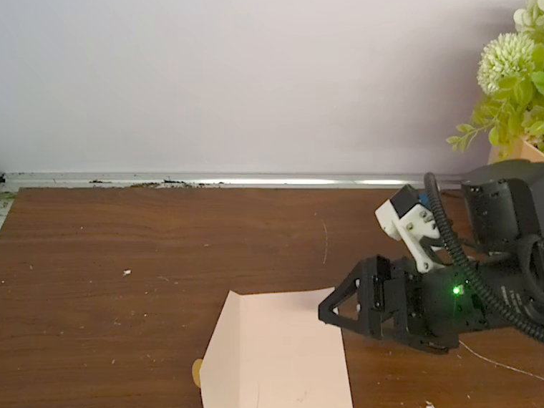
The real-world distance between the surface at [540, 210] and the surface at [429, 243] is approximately 12.1 centimetres.
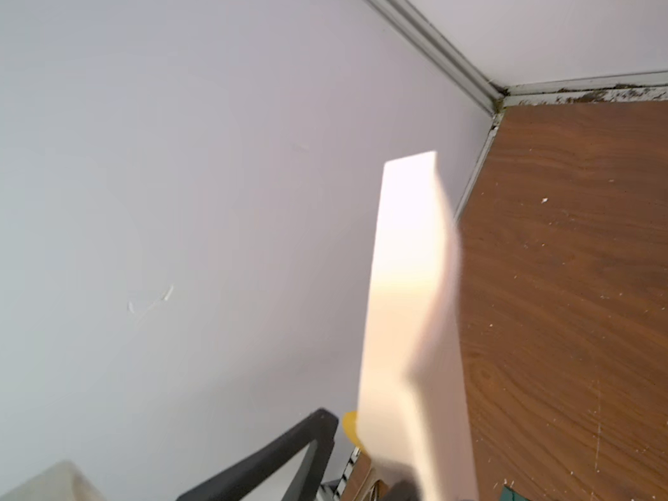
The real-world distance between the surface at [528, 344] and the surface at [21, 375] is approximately 61.5 centimetres.
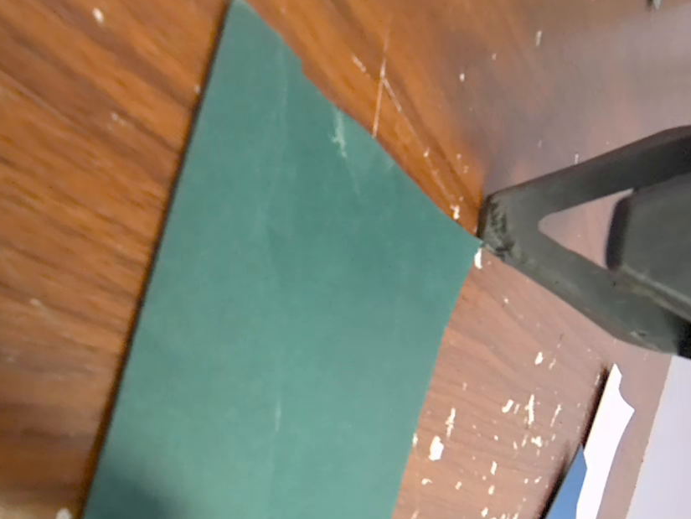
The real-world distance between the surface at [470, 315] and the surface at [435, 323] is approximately 2.4 centimetres.
